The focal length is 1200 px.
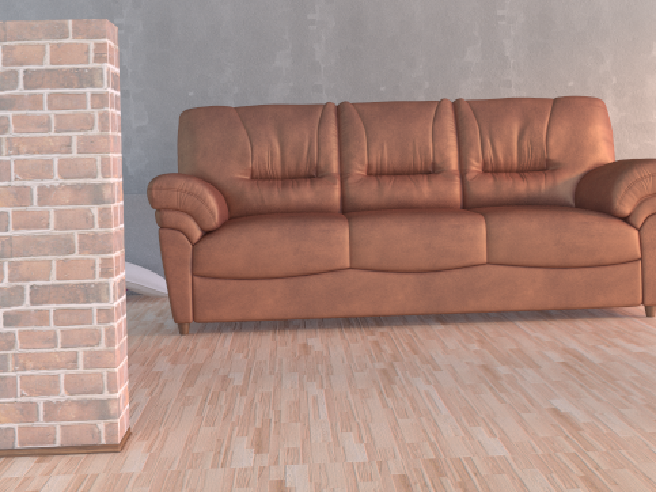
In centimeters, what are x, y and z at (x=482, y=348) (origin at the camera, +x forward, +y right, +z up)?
(435, 56, -37)

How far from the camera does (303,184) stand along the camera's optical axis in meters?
5.51

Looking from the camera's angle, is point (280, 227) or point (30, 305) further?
point (280, 227)

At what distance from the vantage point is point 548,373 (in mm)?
3835

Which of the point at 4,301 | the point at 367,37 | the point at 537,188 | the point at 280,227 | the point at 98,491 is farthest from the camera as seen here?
the point at 367,37

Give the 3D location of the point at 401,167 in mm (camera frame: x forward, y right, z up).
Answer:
(5595, 342, 365)

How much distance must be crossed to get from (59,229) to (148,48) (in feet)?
12.3

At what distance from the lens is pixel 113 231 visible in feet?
9.75

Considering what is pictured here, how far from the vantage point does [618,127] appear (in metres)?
6.65

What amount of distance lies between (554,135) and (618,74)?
1247mm

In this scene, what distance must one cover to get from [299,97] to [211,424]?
356 centimetres

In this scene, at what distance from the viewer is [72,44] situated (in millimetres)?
2923

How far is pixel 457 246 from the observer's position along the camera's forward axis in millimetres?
4898

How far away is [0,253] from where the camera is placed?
9.70 feet

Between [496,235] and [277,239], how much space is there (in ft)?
2.92

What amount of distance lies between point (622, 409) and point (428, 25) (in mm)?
3708

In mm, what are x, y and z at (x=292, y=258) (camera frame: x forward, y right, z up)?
(4873, -141, -50)

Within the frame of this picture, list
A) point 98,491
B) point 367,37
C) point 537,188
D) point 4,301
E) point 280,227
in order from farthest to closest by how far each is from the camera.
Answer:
point 367,37, point 537,188, point 280,227, point 4,301, point 98,491

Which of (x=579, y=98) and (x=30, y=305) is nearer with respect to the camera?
(x=30, y=305)

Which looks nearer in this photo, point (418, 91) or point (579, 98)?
point (579, 98)

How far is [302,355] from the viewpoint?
433 cm

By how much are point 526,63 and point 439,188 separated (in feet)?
4.83

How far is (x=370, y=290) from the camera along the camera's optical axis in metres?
4.92
